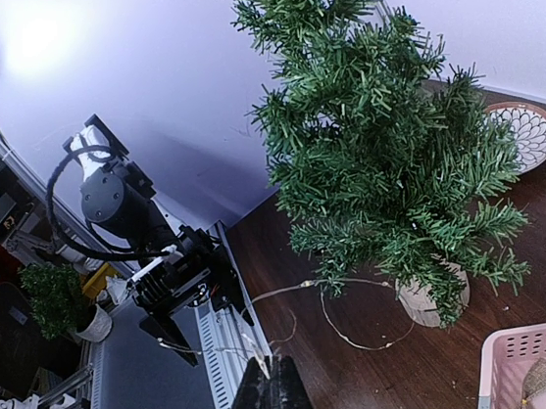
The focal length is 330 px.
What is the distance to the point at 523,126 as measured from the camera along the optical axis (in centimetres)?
48.2

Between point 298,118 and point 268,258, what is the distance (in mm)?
488

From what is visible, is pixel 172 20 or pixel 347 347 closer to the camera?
pixel 347 347

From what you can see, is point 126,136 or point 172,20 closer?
point 172,20

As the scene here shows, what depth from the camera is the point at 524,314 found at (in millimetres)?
309

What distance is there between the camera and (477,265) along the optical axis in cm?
21.6

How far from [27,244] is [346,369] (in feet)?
4.47

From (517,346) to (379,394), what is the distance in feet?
0.58

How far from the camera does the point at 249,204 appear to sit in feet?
2.96

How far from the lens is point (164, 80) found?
2.312 feet

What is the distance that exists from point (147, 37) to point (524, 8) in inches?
31.17

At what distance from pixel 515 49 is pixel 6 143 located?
1.18 m

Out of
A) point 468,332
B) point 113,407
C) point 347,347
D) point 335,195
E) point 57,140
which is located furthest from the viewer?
point 57,140

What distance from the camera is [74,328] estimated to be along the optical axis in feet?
2.44

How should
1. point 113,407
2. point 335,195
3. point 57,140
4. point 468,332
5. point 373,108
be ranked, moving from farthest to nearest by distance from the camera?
point 57,140 → point 113,407 → point 468,332 → point 335,195 → point 373,108

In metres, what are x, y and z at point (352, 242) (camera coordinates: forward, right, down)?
(0.296, 0.072, 0.034)

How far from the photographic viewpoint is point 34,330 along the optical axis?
1200mm

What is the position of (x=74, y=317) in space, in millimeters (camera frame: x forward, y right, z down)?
(731, -516, 302)

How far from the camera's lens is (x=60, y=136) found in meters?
0.67

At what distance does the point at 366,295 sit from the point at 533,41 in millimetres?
580

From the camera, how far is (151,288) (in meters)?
0.27

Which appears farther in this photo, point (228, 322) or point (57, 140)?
point (57, 140)

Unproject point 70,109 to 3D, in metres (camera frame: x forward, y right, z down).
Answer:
(0.653, -0.473, -0.220)
